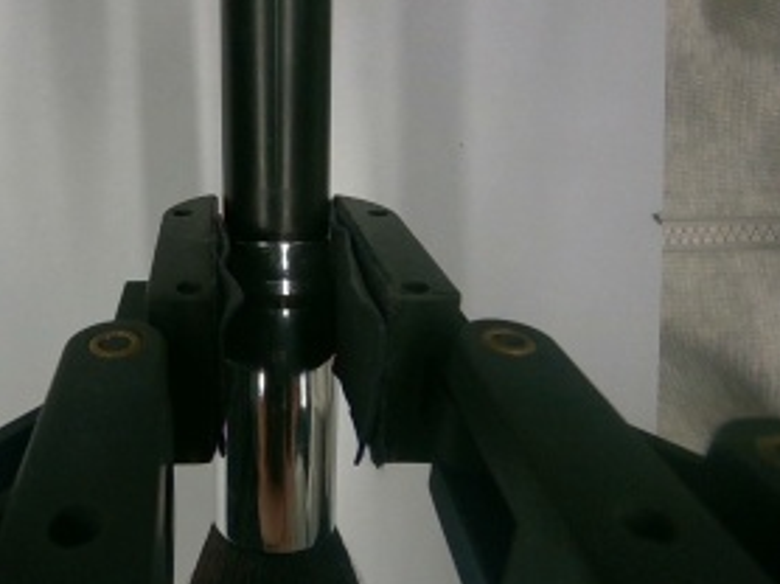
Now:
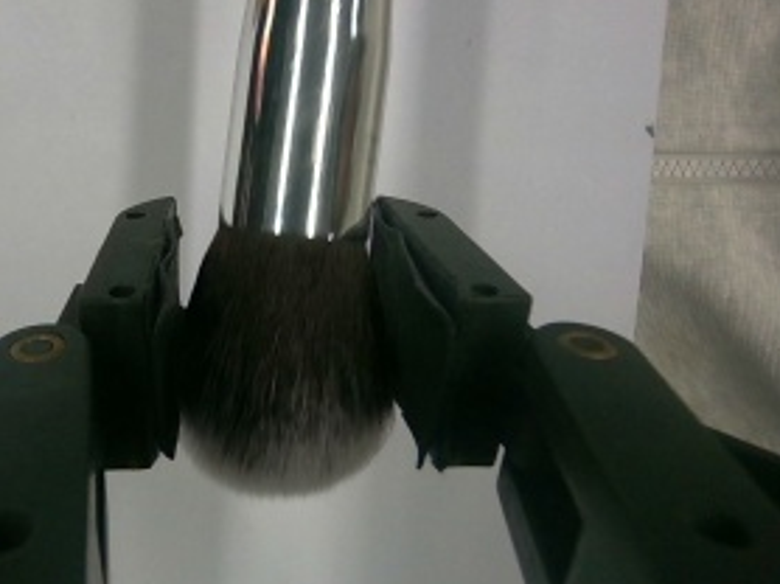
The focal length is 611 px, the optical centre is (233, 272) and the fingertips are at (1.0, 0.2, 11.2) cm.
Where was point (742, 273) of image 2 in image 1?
[771, 345]
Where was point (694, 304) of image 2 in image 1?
[724, 376]
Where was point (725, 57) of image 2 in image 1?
[736, 122]
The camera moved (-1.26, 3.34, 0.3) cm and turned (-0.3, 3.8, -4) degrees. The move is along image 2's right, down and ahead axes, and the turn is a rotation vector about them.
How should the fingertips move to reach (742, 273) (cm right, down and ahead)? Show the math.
Same point in image 1: (771, 345)
Lens distortion: small
Corrected for the turn = (771, 345) rotated by (0.3, -3.8, 4) degrees = (697, 372)
Shift in y = 372 - 273 = 99 px
Pixels from centre = 372 - 272 = 100 px
Depth = (focal length * move down - pixels from centre * move ahead) / shift = (611 * 3.34 - 100 * 0.3) / 99 = (2040.74 - 30) / 99 = 2010.74 / 99 = 20.3 cm
Right of the camera ~ 17.1 cm
Down from the camera ~ 0.0 cm
Offset = (right, down, depth) - fingertips = (17.1, 0.0, 20.3) - (1.0, 0.2, 11.2) = (16.1, -0.2, 9.1) cm
Would closing now pinch that exact spot? no
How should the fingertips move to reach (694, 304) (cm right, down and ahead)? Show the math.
Same point in image 1: (724, 376)
Lens distortion: small
Corrected for the turn = (724, 376) rotated by (0.3, -3.8, 4) degrees = (652, 399)
Shift in y = 399 - 304 = 95 px
Pixels from centre = 399 - 272 = 127 px
Depth = (focal length * move down - pixels from centre * move ahead) / shift = (611 * 3.34 - 127 * 0.3) / 95 = (2040.74 - 38.1) / 95 = 2002.64 / 95 = 21.1 cm
Right of the camera ~ 16.1 cm
Down from the camera ~ 1.1 cm
Offset = (right, down, depth) - fingertips = (16.1, 1.1, 21.1) - (1.0, 0.2, 11.2) = (15.1, 0.9, 9.9) cm
Would closing now pinch that exact spot? no
